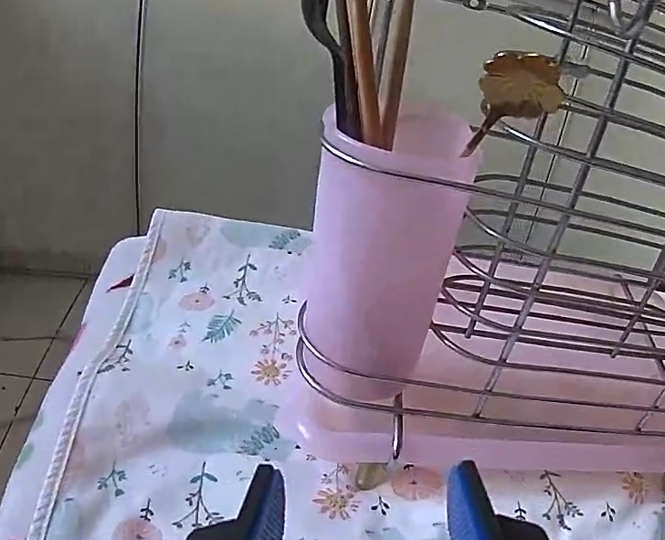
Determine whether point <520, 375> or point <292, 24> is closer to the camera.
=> point <520, 375>
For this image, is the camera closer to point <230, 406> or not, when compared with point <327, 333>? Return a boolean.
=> False
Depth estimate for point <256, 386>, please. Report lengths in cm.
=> 30.5
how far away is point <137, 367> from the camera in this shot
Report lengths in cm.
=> 29.4
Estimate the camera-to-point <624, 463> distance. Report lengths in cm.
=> 25.4
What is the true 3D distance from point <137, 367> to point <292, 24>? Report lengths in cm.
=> 77.4
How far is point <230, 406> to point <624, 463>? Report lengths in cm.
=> 21.1
